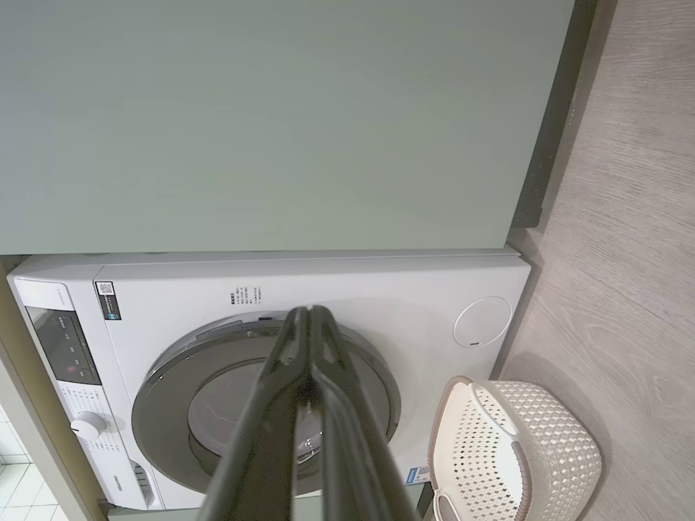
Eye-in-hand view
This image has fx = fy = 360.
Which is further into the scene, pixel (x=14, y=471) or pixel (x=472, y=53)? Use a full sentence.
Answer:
Of the two, pixel (x=14, y=471) and pixel (x=472, y=53), the farther is pixel (x=14, y=471).
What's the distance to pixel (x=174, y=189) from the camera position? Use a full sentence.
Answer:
Pixel (x=174, y=189) sits 0.477 meters from the camera.
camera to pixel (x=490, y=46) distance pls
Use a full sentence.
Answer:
The distance from the camera to pixel (x=490, y=46) is 0.509 meters.
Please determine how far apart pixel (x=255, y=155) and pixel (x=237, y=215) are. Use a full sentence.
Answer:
The 3D distance between pixel (x=255, y=155) and pixel (x=237, y=215) comes to 0.090 meters.
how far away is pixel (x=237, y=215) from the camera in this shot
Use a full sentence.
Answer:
In this image, the depth of pixel (x=237, y=215) is roughly 0.513 meters.
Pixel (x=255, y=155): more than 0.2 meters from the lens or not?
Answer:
Yes.
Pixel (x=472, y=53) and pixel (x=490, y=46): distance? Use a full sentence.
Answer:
The distance of pixel (x=472, y=53) from pixel (x=490, y=46) is about 0.027 meters.
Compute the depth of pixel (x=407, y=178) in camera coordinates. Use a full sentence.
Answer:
Pixel (x=407, y=178) appears at a camera distance of 0.553 meters.
